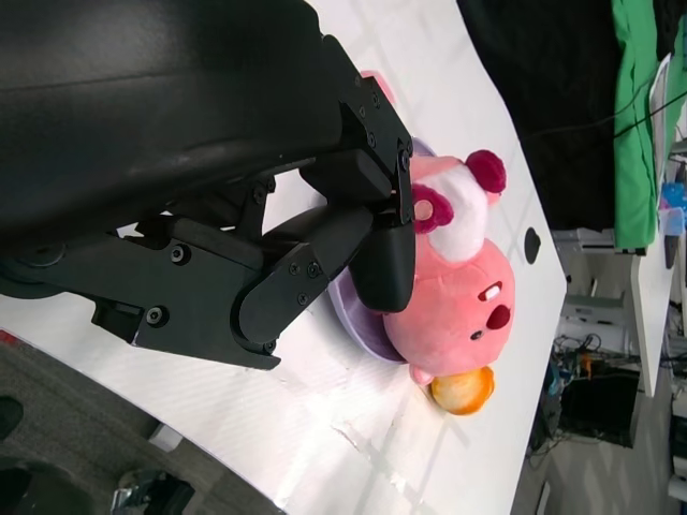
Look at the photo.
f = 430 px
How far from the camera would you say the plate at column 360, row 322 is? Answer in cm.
about 34.9 centimetres
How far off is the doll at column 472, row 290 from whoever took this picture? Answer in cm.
about 31.2 centimetres
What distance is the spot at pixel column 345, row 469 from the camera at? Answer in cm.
about 35.8 centimetres
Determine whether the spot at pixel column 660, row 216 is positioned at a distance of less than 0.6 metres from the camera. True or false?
false
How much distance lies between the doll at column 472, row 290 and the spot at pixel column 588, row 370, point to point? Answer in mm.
about 2800 millimetres
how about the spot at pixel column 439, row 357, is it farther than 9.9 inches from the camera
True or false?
true
